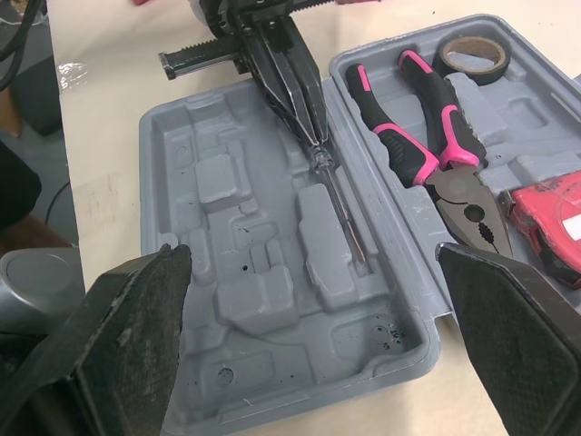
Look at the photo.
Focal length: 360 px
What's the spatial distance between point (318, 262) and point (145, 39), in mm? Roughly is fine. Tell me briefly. Between point (318, 262) and point (145, 39), the distance is 281 mm.
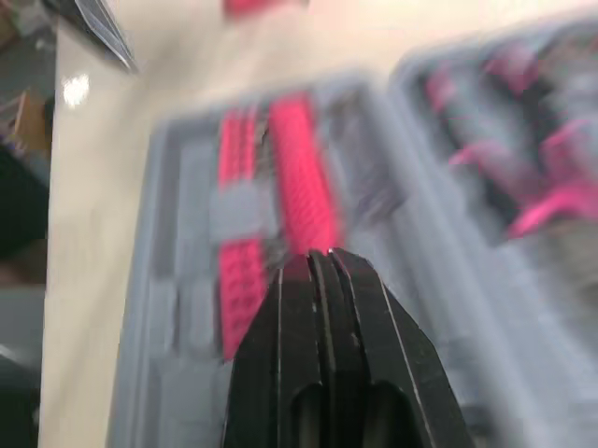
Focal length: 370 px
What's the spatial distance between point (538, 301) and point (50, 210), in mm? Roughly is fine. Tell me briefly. Between point (538, 301) and point (50, 210), the distance is 213 mm.
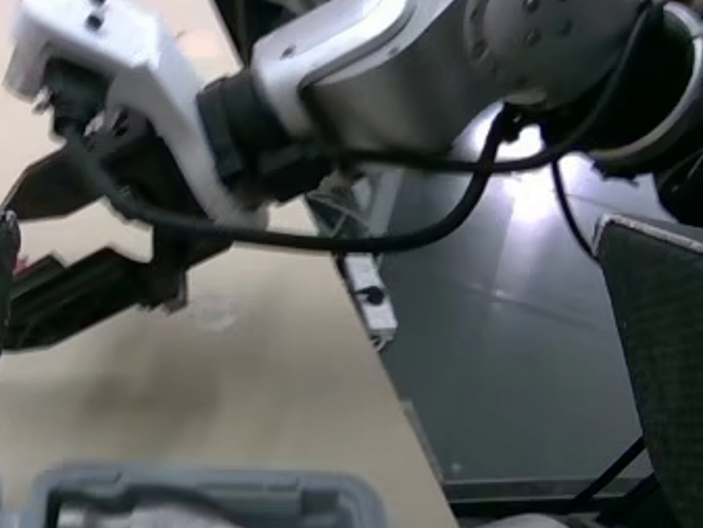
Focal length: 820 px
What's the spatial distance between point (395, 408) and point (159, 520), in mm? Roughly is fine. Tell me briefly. Between point (395, 408) and point (159, 520), the distance is 120 mm.
